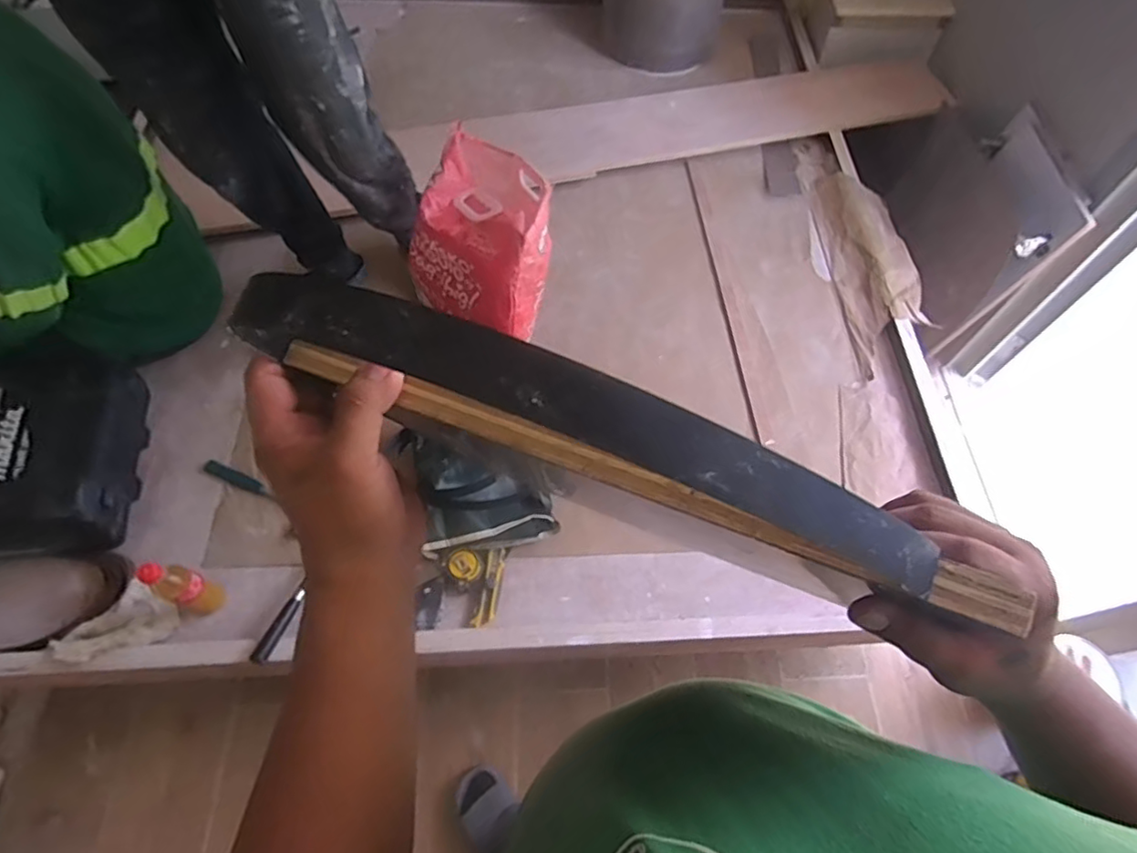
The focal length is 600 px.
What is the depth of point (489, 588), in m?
1.064
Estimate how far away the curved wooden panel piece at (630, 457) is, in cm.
20.4
